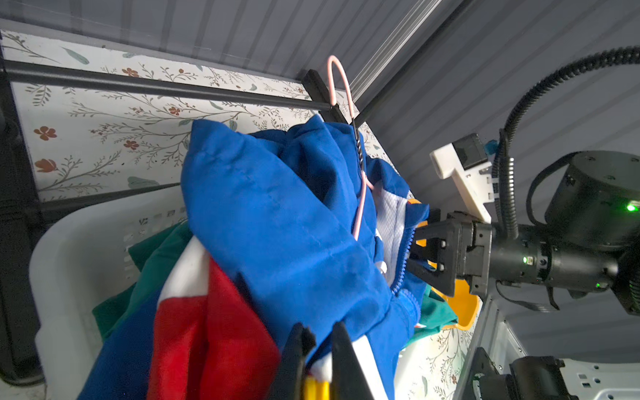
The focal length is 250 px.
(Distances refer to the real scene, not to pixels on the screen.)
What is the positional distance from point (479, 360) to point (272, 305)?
0.611 metres

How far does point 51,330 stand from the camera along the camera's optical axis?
0.425 ft

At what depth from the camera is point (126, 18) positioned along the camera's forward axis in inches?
14.63

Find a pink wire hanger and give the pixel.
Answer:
[331, 85]

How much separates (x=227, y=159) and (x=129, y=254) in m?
0.143

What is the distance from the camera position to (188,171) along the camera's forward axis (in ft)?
0.415

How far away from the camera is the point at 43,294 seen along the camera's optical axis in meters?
0.134

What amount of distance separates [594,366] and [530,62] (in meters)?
0.571

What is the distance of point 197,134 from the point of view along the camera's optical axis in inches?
5.49

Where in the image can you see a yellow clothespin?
(317, 396)

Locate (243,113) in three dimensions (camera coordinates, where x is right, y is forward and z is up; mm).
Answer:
(-145, 462, 154)

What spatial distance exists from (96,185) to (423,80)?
783mm

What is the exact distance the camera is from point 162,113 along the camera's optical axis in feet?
1.172

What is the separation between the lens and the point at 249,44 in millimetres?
521

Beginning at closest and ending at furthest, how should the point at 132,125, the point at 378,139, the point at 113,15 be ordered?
the point at 132,125, the point at 113,15, the point at 378,139

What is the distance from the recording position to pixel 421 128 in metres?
0.754

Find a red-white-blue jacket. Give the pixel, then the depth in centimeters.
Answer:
(269,211), 12.9 centimeters

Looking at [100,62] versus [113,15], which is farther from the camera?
[113,15]

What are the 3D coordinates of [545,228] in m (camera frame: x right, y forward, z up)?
(0.220, 0.244, -0.026)

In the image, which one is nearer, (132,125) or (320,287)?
(320,287)
